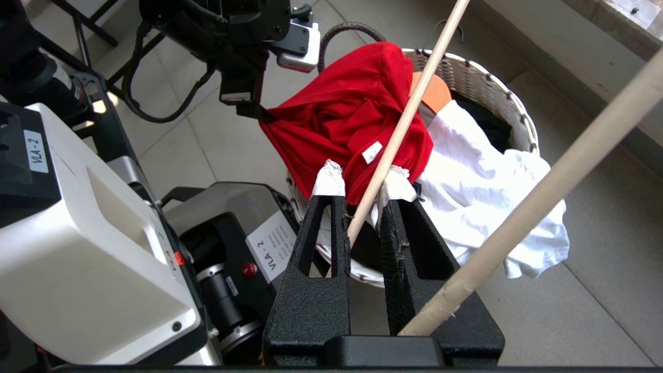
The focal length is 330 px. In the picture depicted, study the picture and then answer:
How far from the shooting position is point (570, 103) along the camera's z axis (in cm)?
74.2

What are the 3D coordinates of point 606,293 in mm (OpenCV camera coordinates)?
(530, 205, 650)

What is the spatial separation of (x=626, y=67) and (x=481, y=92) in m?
0.246

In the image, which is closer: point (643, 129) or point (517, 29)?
point (643, 129)

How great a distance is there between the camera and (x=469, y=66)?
49.7 cm

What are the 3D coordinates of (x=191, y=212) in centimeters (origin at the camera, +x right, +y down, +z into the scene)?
(-31.7, 5.5, 76.3)

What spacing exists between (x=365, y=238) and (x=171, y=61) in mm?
1206

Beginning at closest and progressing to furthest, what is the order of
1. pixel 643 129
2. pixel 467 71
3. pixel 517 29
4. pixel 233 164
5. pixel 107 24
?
pixel 467 71, pixel 643 129, pixel 517 29, pixel 233 164, pixel 107 24

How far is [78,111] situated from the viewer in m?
0.825

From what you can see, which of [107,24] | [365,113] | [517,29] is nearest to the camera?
[365,113]

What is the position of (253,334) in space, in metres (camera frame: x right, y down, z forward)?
(-0.167, 0.312, 0.719)

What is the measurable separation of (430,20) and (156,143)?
3.384 ft

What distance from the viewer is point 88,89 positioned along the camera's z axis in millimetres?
901

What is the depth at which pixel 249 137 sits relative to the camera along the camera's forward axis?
43.04 inches

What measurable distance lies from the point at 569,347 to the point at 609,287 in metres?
0.139

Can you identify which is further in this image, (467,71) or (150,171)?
(150,171)

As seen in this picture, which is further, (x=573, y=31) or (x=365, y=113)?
(x=573, y=31)

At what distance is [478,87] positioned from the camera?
0.510 meters

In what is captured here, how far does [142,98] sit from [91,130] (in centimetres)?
60.3

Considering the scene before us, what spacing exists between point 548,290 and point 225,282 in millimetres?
669

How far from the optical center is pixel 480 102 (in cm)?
53.1

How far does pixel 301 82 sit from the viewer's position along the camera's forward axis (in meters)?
1.056

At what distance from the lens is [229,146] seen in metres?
1.118
